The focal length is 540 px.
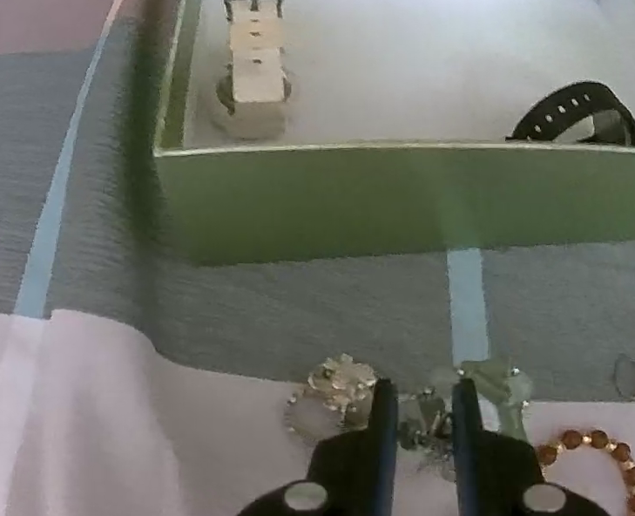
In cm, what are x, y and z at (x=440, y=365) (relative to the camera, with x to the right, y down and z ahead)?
(4.6, 4.1, 19.9)

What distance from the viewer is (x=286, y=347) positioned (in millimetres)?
199

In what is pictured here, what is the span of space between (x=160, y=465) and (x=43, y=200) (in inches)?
5.21

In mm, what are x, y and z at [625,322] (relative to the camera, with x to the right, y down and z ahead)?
(137, 29, 210)

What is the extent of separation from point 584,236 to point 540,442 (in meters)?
0.097

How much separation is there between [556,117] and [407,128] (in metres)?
0.074

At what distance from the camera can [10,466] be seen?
0.553ft

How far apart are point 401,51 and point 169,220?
0.154 m

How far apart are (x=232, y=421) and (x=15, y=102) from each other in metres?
0.203

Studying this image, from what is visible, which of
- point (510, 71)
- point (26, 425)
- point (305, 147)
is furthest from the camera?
point (510, 71)

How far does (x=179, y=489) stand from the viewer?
0.160 meters

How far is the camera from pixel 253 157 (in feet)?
0.503

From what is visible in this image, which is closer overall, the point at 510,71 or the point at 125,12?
the point at 125,12

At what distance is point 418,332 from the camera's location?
20.5 centimetres

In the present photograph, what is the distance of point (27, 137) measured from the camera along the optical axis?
237 mm

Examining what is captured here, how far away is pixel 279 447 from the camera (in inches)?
7.16

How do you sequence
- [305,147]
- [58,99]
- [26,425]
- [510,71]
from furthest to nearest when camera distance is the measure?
[510,71]
[58,99]
[26,425]
[305,147]

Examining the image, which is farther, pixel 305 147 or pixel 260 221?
pixel 260 221

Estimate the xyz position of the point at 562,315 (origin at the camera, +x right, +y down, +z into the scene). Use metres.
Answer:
(0.104, 0.025, 0.211)

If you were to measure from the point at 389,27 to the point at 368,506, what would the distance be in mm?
270

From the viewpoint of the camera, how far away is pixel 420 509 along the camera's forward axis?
0.173m

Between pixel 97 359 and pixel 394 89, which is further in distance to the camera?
pixel 394 89

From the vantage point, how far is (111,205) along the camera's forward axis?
197 millimetres
